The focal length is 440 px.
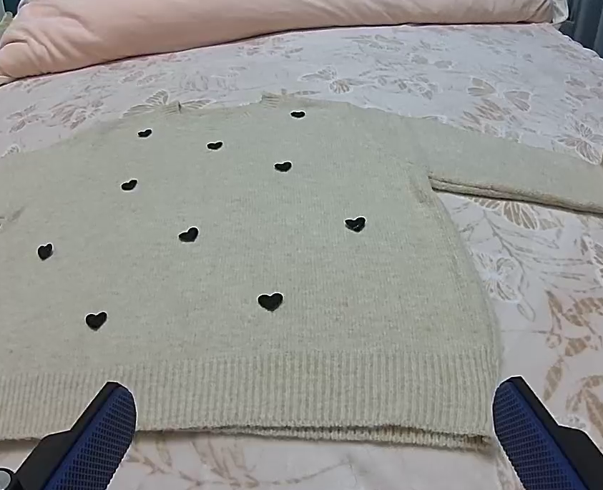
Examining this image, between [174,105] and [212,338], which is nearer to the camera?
[212,338]

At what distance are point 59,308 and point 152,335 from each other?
10.4 cm

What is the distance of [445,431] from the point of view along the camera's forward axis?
0.876 feet

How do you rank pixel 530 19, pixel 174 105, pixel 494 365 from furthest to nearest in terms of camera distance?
pixel 530 19 > pixel 174 105 > pixel 494 365

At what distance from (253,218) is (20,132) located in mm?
551

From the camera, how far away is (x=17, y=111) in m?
0.758

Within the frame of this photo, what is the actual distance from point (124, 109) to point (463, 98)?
1.948 ft

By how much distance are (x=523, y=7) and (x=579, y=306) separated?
1.302 m

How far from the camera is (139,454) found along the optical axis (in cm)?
26.8

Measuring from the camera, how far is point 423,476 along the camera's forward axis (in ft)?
0.835

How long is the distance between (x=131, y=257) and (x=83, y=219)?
103 millimetres

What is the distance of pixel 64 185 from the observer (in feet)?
1.684

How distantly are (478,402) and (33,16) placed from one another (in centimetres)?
129.3

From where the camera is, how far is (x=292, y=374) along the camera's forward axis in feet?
1.010

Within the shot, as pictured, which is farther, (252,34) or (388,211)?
(252,34)

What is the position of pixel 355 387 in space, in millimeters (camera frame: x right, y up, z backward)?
(38, -100, -299)

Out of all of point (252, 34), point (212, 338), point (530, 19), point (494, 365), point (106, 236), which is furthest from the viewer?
point (530, 19)

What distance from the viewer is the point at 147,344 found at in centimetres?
33.0

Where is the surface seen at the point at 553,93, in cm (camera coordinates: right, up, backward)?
(51.5, 31.9, -77.2)

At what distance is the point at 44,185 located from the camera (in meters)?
0.521

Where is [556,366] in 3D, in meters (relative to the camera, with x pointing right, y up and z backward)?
(0.206, -0.097, -0.307)

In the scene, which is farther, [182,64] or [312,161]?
[182,64]

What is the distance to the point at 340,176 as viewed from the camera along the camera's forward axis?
1.646 ft
